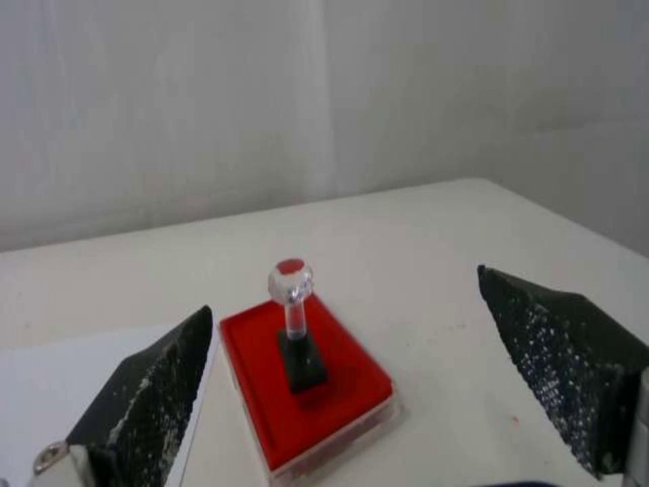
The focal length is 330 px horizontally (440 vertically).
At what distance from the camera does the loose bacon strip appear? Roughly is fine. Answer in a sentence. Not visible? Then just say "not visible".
not visible
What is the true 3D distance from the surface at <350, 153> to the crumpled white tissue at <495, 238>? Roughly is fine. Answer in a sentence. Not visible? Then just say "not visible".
not visible
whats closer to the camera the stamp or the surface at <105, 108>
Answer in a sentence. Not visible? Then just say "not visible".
Between the stamp and the surface at <105, 108>, the one that comes first in depth is the stamp.
